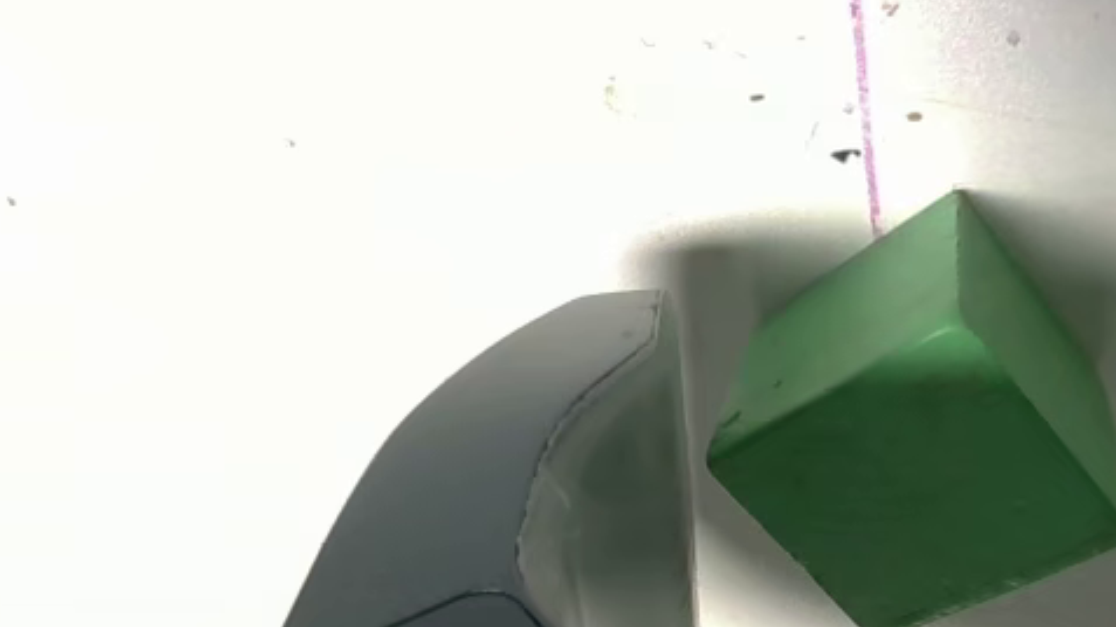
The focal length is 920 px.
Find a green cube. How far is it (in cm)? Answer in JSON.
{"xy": [915, 436], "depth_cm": 11.3}
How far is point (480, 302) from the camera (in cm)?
16.8
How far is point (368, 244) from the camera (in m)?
0.168
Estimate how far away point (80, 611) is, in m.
0.264
